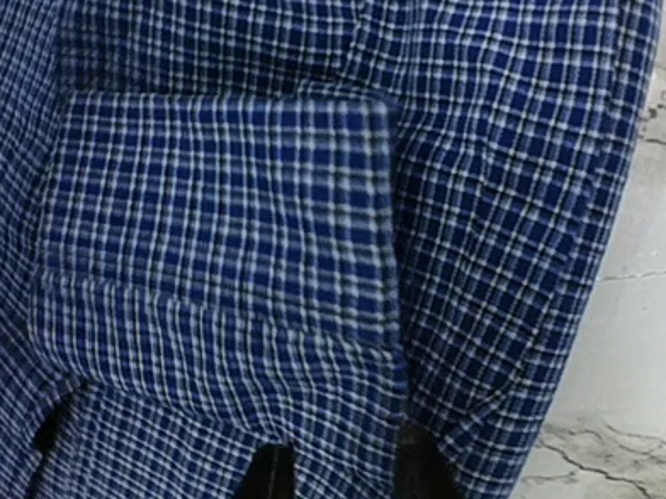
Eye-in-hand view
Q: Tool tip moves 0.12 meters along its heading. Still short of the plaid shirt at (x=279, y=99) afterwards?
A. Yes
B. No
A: B.
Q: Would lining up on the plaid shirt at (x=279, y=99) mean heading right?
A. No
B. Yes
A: A.
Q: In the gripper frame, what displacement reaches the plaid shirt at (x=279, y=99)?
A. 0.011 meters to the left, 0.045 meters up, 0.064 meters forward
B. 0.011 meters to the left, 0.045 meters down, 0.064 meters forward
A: A.
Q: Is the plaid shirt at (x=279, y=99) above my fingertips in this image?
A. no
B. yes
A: B.
